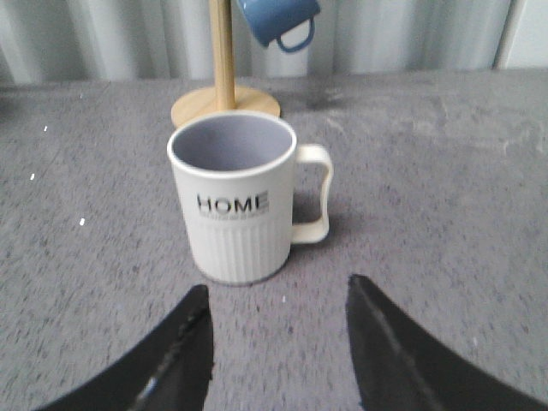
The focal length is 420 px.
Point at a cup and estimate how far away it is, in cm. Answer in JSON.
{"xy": [233, 201], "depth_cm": 24.6}
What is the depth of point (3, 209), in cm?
37.1
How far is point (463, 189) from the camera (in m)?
0.381
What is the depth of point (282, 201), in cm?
26.6
